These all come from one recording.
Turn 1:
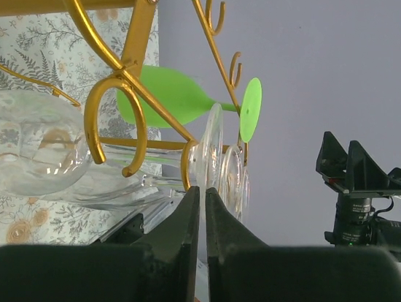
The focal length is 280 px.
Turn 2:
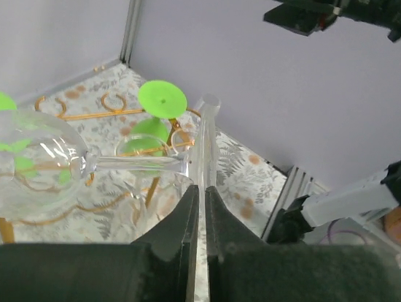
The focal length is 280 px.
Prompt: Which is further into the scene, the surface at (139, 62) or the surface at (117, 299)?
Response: the surface at (139, 62)

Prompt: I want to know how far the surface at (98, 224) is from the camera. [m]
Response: 0.623 metres

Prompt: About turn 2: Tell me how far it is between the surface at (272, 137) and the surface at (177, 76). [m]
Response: 0.401 metres

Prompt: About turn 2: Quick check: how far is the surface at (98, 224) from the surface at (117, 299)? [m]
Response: 0.646 metres

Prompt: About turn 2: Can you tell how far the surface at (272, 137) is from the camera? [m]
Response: 0.970 metres

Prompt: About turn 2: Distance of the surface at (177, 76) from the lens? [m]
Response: 1.024 metres

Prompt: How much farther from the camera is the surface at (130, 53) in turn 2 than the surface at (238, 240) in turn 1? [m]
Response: 0.980 metres

